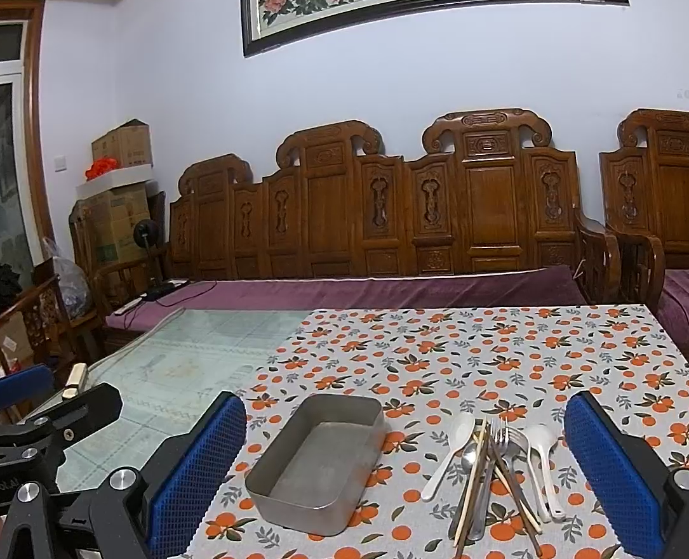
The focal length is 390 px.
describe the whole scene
A table with an orange-patterned cloth holds an empty metal tray and a pile of spoons, chopsticks and a fork, with black and blue gripper parts at the near edge. Behind it is a long carved wooden sofa with a purple seat cover against a white wall. Cardboard boxes are stacked on the left, and part of a framed picture shows at the top.

What's the range from the camera to the metal tray at x=317, y=463? Reply in plain English.
Roughly 489 millimeters.

Camera-to-spot at x=399, y=372 range? Reply in plain English.
Depth: 688 millimeters.

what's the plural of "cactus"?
Cacti or cactuses

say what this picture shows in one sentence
A robot's grippers are over a table with a metal tray and a pile of utensils, with a carved wooden sofa behind it.

What depth would a depth sensor at the camera report for the spot at x=642, y=4? Reply in plain English.
I'd say 955 millimeters.

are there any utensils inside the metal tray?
No, the tray is empty.

Figure out whether the spot at x=183, y=190 or the spot at x=637, y=483 is nearer the camera. Reply in plain English.
The spot at x=637, y=483 is in front.

